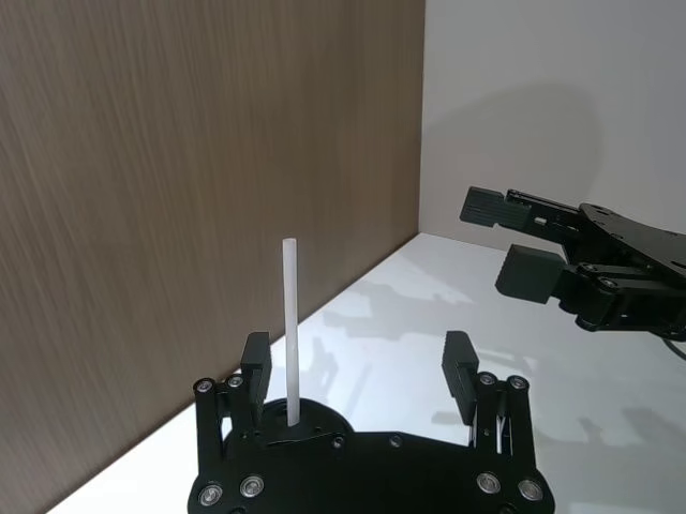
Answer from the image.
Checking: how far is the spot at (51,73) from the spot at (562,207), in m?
0.318 meters
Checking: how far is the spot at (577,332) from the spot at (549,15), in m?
0.406 meters
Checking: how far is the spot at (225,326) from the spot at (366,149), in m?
0.306 meters
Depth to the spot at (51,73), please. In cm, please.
26.4 centimeters
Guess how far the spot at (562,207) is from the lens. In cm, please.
22.7 centimeters
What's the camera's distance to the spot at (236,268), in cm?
43.8 centimeters
